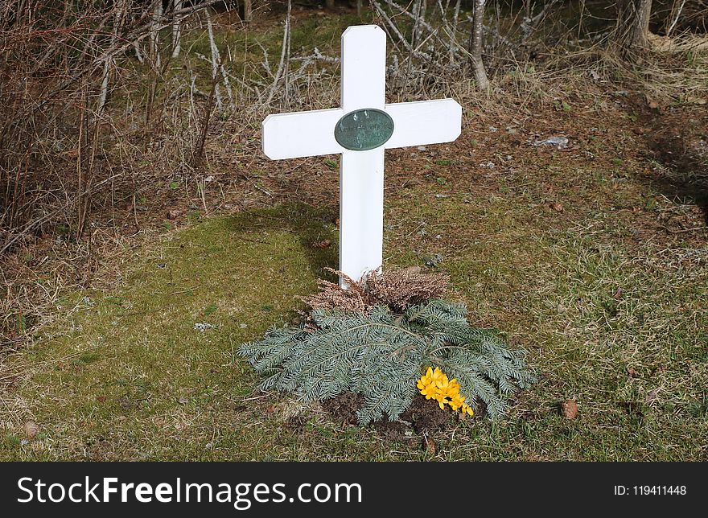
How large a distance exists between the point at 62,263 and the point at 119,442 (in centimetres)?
169

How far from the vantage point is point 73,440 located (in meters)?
3.59

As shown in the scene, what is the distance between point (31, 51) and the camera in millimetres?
4730

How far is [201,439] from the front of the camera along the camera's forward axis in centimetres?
361

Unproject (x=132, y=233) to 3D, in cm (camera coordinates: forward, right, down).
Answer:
(538, -144, -16)

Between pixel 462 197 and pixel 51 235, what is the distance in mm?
2762

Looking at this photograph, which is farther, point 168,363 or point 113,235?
point 113,235

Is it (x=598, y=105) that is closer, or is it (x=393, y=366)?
(x=393, y=366)

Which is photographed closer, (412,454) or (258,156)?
(412,454)

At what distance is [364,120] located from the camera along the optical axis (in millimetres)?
3904

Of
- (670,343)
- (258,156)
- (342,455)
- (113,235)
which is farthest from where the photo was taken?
(258,156)

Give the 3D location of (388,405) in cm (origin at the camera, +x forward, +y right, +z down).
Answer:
(361, 15, 64)

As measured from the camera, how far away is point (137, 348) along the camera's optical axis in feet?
13.8

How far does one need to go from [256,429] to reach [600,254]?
250 centimetres

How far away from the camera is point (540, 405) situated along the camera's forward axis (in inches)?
152

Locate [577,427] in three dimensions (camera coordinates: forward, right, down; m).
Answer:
(3.71, 1.00, 0.75)

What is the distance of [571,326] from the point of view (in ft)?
14.6

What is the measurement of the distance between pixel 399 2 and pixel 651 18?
10.2ft

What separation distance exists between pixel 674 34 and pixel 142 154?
18.4 ft

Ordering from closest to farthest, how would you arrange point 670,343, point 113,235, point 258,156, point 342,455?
1. point 342,455
2. point 670,343
3. point 113,235
4. point 258,156

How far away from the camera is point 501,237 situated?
5.30 meters

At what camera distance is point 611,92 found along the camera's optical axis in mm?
7578

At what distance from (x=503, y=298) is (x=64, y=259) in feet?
8.50
